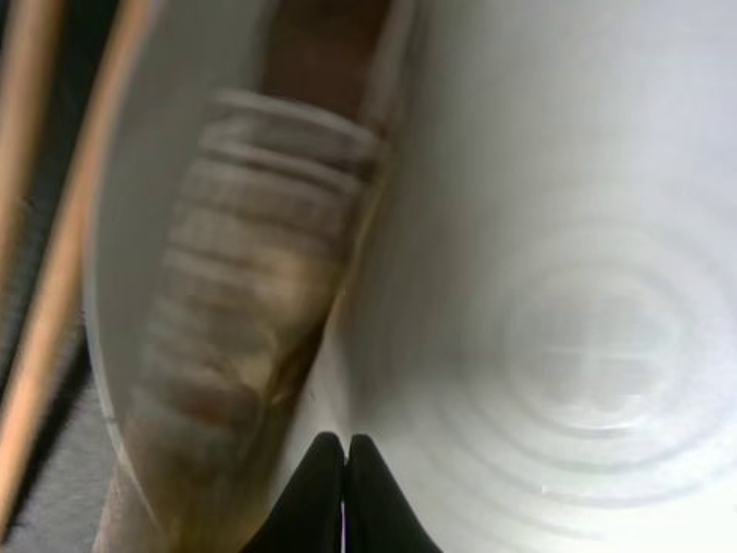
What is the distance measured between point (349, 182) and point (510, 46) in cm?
4.1

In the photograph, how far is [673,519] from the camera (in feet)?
0.34

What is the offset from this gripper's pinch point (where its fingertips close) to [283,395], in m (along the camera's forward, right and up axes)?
(0.029, -0.016, 0.005)

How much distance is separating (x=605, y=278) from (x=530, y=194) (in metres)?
0.02

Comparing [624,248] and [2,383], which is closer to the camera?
[624,248]

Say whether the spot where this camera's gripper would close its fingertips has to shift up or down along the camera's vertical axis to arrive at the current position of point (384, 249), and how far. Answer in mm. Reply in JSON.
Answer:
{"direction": "up", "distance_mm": 41}

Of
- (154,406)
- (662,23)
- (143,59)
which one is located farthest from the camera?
(154,406)

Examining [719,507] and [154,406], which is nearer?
[719,507]

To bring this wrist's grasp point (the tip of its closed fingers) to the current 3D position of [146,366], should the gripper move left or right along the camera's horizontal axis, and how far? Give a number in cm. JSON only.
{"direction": "left", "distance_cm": 5.4}

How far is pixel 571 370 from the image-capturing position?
10.4 cm

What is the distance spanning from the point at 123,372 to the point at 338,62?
0.321ft

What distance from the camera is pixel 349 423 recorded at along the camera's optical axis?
12.2 cm

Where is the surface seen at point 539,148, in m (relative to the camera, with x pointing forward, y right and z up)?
(0.098, 0.033, 0.025)

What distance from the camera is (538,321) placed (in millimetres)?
104

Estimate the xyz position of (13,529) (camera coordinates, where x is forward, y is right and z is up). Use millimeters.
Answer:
(158, -118, -84)

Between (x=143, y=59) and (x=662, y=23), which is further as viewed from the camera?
(x=143, y=59)

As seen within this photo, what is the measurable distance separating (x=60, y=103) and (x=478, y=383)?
120mm

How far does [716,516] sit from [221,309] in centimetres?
11.3

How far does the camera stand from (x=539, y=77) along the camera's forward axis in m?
0.10

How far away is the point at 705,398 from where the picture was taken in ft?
0.32

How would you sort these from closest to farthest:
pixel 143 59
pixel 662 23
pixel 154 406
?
pixel 662 23
pixel 143 59
pixel 154 406

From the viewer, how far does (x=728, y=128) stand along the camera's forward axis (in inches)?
3.50

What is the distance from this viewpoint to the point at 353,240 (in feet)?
0.37

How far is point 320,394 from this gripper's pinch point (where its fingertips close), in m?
0.03

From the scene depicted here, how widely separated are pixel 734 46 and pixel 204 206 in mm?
107

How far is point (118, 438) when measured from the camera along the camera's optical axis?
0.14 meters

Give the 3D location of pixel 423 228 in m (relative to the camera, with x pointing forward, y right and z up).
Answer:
(0.108, 0.012, 0.010)
